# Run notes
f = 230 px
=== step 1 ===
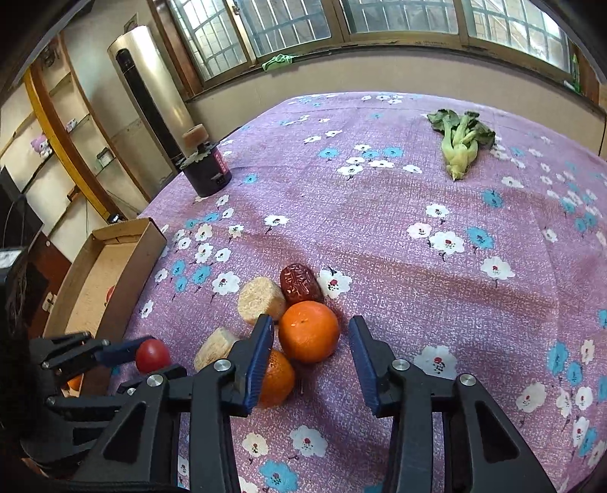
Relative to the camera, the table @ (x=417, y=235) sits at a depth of 16.0 cm.
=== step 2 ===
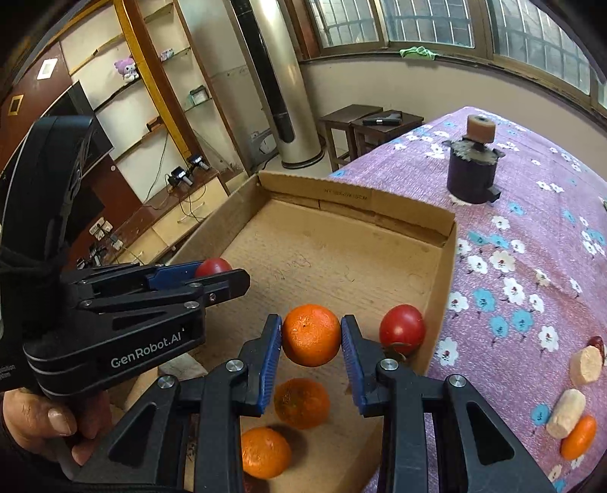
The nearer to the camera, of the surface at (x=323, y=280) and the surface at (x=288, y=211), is the surface at (x=323, y=280).
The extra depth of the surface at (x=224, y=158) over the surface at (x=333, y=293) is 157.1 cm.
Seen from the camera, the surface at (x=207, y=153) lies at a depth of 163.2 cm.
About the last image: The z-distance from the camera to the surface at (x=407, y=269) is 17.5 cm.
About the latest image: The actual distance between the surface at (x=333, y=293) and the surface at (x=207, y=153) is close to 191.3 cm.
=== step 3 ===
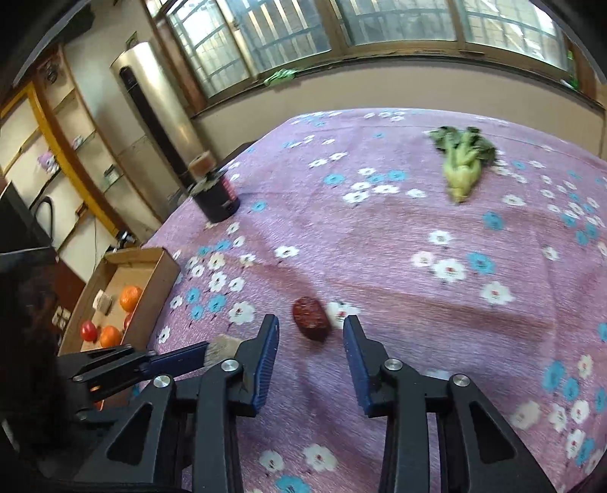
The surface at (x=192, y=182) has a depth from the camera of 166.7 cm.
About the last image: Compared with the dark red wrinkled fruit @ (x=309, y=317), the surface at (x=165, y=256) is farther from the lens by 8.6 cm.
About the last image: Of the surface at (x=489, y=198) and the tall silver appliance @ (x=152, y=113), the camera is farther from the tall silver appliance @ (x=152, y=113).
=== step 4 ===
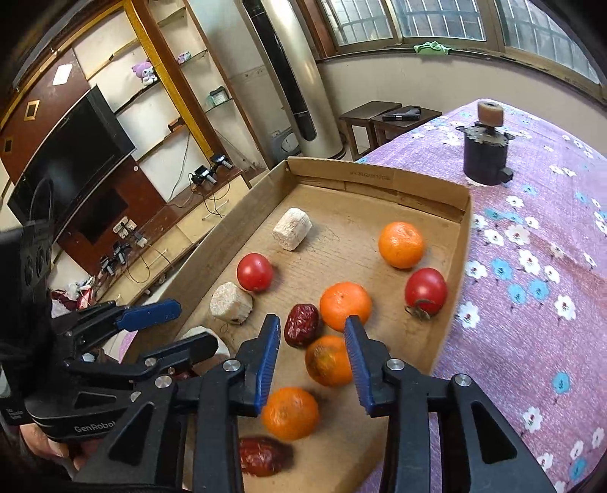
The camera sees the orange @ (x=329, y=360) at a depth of 12.2 cm.
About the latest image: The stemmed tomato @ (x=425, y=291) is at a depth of 13.2 cm.
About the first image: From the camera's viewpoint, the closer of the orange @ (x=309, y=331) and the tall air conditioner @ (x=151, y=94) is the orange.
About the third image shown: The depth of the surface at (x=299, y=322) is 14.9 cm.
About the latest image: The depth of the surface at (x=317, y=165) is 23.7 cm.
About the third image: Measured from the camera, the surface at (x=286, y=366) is 15.0 cm away.
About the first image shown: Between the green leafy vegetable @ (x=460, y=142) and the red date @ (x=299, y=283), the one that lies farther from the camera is the green leafy vegetable.
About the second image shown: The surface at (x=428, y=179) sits 24.1 cm from the camera.
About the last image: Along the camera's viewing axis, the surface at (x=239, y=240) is 23.6 cm out.
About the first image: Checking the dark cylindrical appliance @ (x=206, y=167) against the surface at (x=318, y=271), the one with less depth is the surface at (x=318, y=271).
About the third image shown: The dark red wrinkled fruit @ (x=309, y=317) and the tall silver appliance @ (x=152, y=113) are 191.3 cm apart.
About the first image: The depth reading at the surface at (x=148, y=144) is 150.5 cm.
